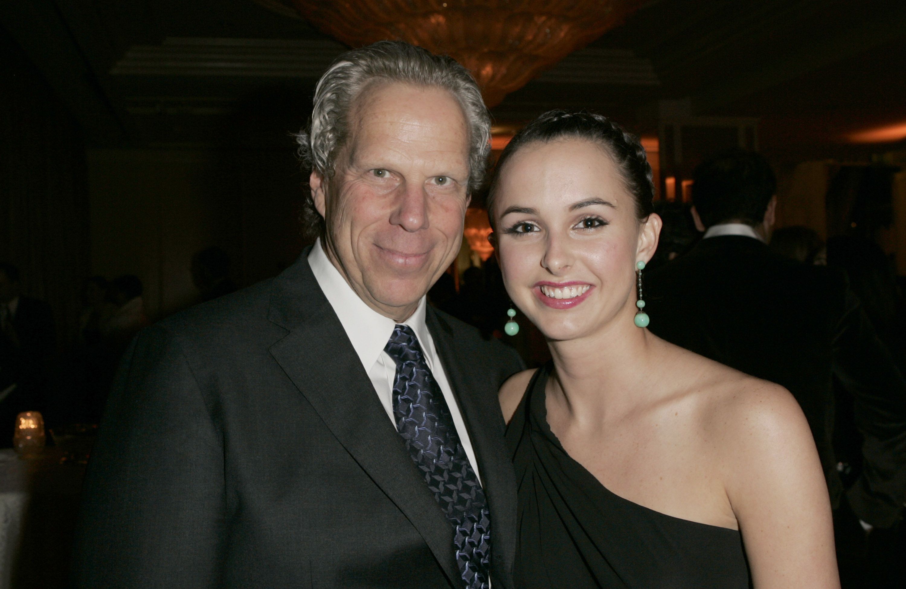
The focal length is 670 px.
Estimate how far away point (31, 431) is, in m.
2.705
